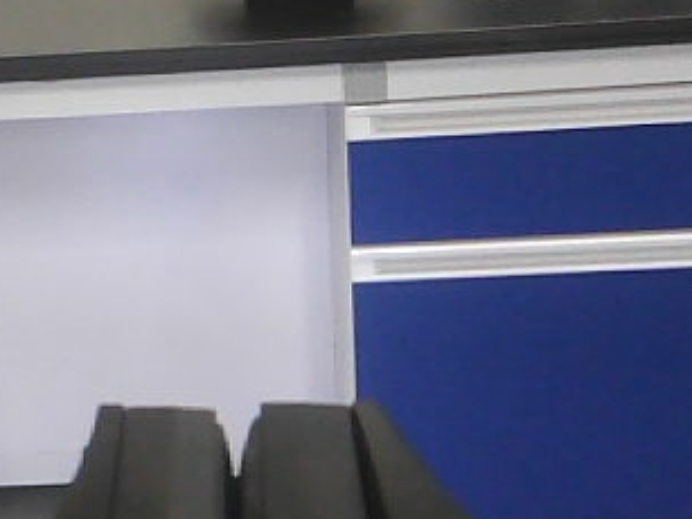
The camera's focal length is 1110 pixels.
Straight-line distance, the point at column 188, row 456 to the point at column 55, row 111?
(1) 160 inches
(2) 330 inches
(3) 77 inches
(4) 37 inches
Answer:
(4)
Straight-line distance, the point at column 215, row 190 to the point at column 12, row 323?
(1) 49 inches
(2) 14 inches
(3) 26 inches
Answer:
(2)
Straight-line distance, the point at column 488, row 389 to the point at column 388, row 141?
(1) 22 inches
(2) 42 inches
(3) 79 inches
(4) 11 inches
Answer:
(4)
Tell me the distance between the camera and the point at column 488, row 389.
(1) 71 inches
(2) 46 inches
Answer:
(2)
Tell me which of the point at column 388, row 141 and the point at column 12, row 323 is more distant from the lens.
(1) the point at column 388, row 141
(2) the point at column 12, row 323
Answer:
(2)
